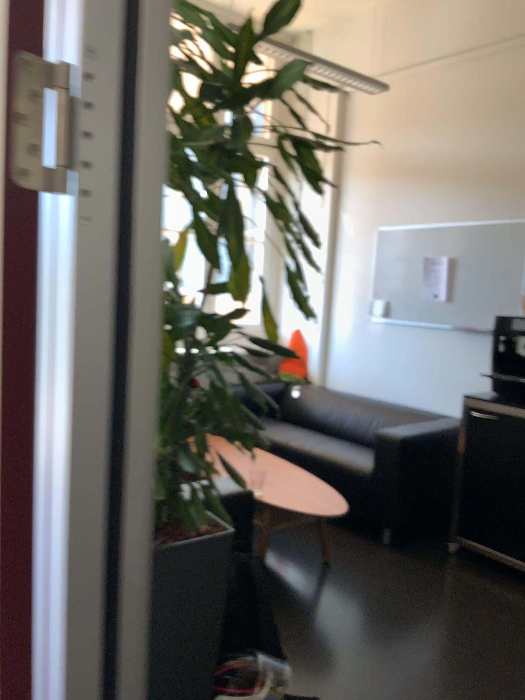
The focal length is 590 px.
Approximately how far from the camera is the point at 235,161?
1424 mm

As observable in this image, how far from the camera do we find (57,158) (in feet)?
1.82

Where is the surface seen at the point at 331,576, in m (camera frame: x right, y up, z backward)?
(0.33, -1.14, -2.94)

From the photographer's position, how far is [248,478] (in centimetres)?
290

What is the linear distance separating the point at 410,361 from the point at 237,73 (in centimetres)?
307

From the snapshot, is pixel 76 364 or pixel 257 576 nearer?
pixel 76 364

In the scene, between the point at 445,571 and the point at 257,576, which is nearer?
the point at 257,576

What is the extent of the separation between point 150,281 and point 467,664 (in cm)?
232

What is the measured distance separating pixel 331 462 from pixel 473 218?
5.94 feet

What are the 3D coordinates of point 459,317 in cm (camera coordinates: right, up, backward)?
(129, 20, -391)

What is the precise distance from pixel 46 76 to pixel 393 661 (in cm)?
240

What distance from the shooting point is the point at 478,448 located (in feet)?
10.5

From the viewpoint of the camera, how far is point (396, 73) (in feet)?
13.9

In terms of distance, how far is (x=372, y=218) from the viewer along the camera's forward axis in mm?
4492

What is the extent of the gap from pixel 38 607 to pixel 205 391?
857 millimetres

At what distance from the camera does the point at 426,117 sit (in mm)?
4078

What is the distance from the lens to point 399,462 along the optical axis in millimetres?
3312

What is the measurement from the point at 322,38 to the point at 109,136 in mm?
4695

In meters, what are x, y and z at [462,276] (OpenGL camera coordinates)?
(1.31, 0.47, -3.89)

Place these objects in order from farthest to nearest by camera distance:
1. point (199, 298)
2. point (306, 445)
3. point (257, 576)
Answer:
point (306, 445), point (257, 576), point (199, 298)

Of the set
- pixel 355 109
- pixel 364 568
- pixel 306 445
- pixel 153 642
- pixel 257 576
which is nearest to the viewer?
pixel 153 642

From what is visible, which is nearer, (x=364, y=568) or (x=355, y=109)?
(x=364, y=568)

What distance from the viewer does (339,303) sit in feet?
15.8
